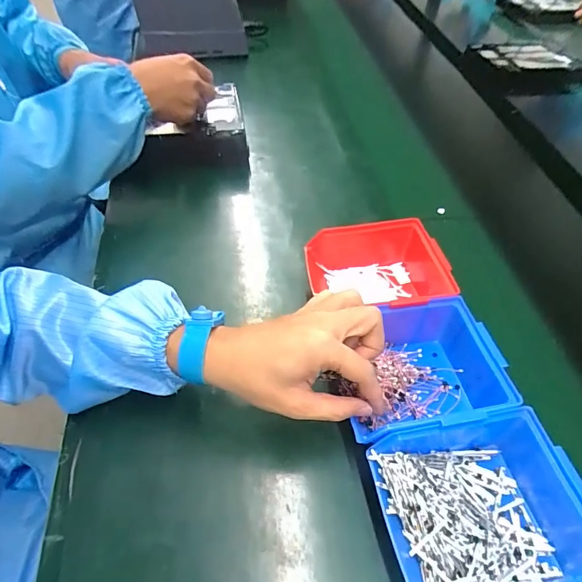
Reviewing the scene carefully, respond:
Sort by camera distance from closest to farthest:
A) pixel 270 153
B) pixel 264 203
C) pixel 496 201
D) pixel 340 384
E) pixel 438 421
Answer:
1. pixel 438 421
2. pixel 340 384
3. pixel 264 203
4. pixel 270 153
5. pixel 496 201

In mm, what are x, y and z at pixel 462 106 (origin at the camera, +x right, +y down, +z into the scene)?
(447, -471, 1112)

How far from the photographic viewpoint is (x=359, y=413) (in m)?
0.317

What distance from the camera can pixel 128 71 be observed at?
0.511 meters

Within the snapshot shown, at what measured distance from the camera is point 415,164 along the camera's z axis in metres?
0.656

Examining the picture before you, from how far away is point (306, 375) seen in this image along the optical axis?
29.2cm

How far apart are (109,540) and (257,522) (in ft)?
0.374

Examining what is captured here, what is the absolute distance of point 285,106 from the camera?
2.469ft

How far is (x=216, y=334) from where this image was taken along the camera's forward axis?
31.6 cm

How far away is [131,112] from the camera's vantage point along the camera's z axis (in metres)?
0.502

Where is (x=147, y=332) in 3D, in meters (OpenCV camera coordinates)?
(-0.109, 0.033, 0.312)

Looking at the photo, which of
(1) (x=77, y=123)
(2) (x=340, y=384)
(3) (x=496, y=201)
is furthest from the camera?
(3) (x=496, y=201)

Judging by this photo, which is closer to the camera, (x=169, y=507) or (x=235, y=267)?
(x=169, y=507)

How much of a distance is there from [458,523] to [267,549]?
0.487ft

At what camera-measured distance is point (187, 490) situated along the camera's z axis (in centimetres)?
32.9

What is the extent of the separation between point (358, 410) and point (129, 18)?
60.05 inches

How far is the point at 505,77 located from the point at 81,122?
0.938m

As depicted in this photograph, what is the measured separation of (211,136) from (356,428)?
18.76 inches

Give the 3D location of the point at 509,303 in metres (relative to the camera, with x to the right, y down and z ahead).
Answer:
(0.307, 0.020, 0.571)

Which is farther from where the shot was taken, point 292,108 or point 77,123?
point 292,108

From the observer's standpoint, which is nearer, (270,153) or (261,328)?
(261,328)

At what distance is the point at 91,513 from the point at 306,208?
43.9cm

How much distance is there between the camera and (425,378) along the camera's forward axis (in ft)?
1.286
